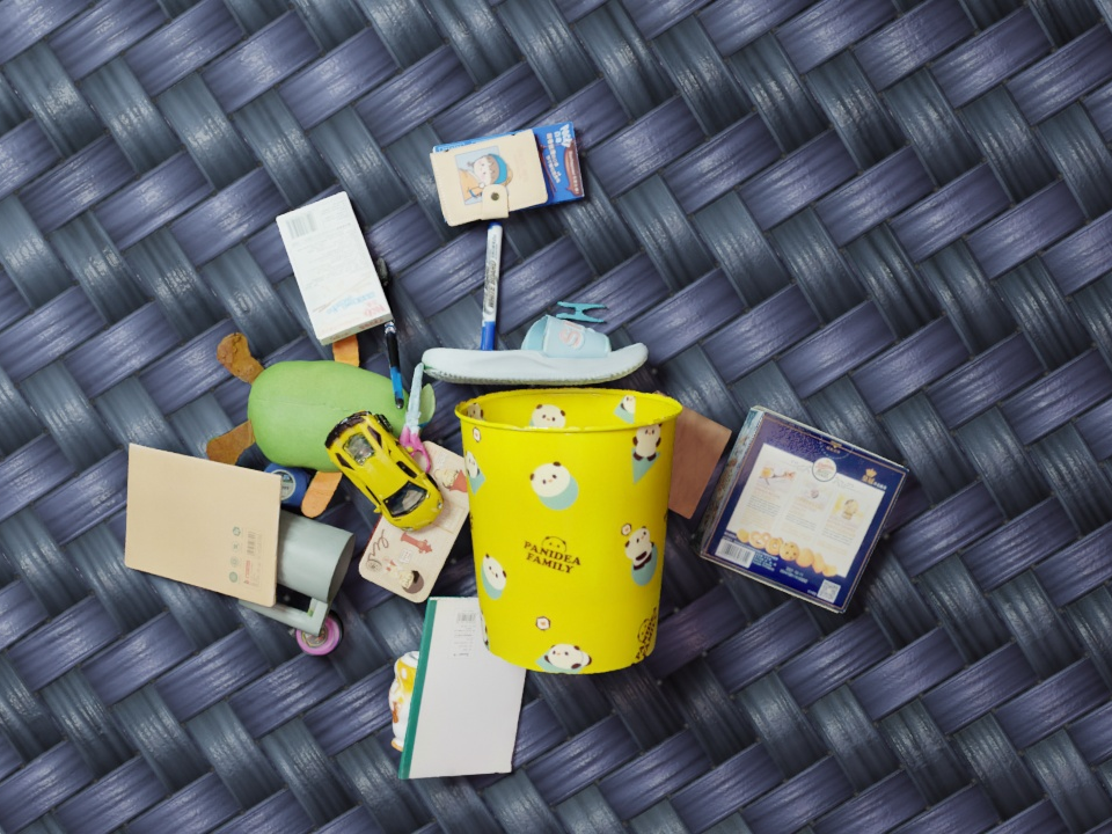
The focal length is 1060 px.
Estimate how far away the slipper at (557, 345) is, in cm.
116.2
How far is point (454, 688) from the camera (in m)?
1.200
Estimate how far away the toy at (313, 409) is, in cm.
118.0
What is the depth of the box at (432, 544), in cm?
120.3
